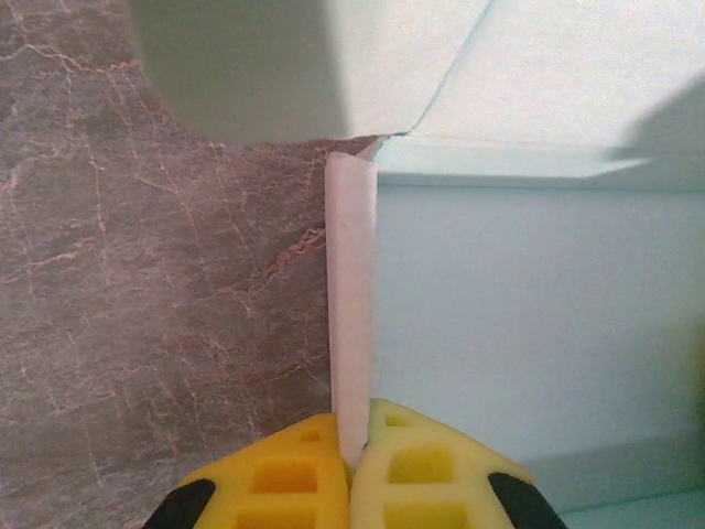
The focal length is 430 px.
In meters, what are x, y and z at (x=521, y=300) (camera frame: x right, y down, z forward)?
(0.051, 0.010, 0.126)

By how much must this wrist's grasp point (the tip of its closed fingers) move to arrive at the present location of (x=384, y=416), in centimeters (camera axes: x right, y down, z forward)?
(0.6, -0.5, -0.9)

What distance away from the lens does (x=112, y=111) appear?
0.326ft

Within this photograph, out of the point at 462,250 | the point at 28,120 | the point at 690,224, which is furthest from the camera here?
the point at 690,224

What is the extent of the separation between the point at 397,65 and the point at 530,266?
0.223 feet

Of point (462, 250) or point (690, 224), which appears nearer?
point (462, 250)

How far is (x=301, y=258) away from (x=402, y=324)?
3.2 cm

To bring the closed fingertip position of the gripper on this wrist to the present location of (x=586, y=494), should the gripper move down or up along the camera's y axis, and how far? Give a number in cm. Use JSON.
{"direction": "down", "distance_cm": 3.6}

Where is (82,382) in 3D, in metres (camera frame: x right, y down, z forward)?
(-0.062, 0.027, 0.100)

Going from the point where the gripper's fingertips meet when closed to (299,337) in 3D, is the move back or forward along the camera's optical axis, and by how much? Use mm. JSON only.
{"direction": "forward", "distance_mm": 18}

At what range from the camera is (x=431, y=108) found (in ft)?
0.386

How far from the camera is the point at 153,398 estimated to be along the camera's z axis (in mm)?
104

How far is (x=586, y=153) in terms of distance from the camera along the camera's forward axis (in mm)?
128

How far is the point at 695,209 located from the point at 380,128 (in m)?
0.112

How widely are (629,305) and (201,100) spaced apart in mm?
139

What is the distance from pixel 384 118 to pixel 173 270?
0.067 meters

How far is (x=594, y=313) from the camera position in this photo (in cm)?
13.3

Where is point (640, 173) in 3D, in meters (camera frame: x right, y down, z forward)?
(0.090, -0.028, 0.132)

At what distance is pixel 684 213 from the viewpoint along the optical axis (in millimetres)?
142

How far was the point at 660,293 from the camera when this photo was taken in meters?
0.140

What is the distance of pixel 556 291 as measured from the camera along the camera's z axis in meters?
0.129

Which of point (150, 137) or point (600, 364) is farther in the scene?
point (600, 364)

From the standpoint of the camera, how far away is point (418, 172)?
0.370 ft

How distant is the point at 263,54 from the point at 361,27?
0.027 m

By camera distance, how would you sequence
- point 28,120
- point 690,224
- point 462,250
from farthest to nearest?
point 690,224 → point 462,250 → point 28,120

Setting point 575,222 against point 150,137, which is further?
point 575,222

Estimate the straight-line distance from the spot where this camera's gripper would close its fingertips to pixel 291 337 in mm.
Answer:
28
